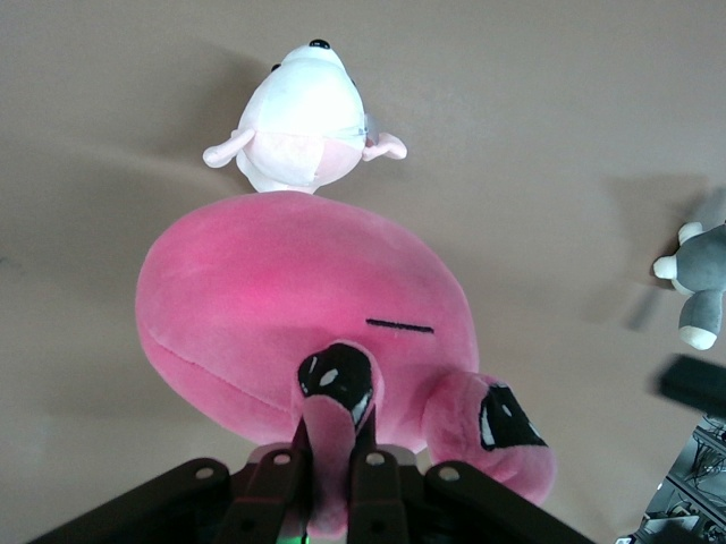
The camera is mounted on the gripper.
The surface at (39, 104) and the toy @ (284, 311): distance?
about 38.9 cm
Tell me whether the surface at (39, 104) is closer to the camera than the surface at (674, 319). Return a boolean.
true
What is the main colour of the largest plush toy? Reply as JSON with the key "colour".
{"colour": "pink"}
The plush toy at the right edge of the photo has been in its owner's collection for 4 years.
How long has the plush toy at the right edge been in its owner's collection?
4 years
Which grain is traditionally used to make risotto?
Rice
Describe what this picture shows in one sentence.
A black gripper reaches down at a large pink plush toy on a plain pale surface, with a small white plush toy beside it and part of a grey and white one at the right edge.
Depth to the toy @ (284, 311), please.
about 17.3 cm
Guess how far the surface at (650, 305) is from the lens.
about 81.0 cm
